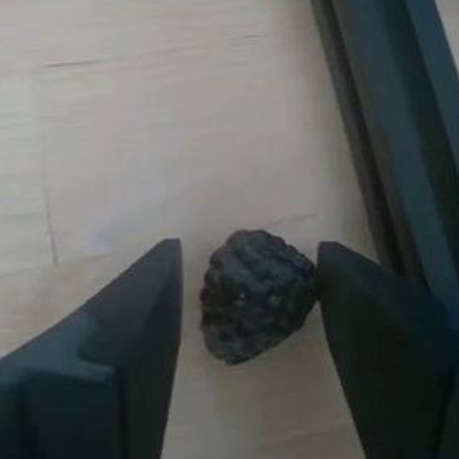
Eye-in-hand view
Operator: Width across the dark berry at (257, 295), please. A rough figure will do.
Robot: 2 cm
